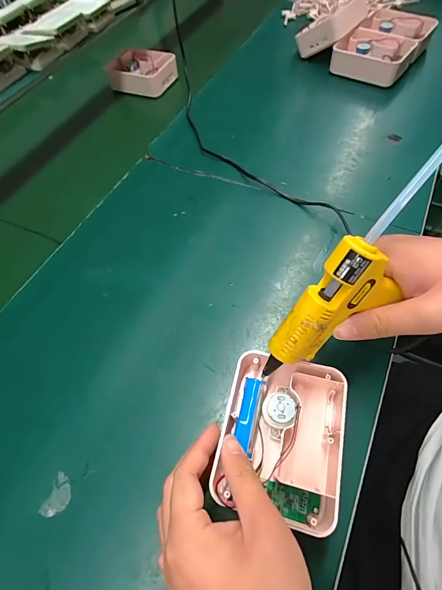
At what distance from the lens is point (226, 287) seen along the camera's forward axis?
1.264 feet

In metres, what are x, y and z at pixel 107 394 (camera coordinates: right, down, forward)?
(-0.121, 0.107, 0.335)

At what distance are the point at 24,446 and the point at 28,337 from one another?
122 mm

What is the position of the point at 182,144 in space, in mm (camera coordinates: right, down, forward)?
(-66, -258, 536)

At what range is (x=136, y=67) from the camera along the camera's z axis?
25.78 inches

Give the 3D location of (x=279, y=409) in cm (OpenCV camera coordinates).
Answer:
(5.1, 10.0, 27.3)

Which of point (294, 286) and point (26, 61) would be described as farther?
point (26, 61)

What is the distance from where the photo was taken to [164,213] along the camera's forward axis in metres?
0.459

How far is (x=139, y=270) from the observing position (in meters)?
0.404

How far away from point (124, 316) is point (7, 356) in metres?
0.137

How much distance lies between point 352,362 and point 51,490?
31.1cm

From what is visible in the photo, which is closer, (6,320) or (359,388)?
(359,388)

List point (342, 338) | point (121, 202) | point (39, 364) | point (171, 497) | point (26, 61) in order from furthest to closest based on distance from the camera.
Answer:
1. point (26, 61)
2. point (121, 202)
3. point (39, 364)
4. point (342, 338)
5. point (171, 497)

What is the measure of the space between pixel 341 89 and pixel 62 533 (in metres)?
0.780

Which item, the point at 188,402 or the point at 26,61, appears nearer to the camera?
the point at 188,402

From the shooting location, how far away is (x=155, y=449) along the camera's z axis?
0.300m

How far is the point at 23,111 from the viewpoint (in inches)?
31.39

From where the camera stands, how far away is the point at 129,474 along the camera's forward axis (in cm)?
29.0

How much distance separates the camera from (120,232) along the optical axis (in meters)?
0.445

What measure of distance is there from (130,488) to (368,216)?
0.423 m

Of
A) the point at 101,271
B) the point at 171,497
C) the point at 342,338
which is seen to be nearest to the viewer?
the point at 171,497

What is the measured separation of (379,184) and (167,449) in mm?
446

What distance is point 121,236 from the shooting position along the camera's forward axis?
17.32 inches
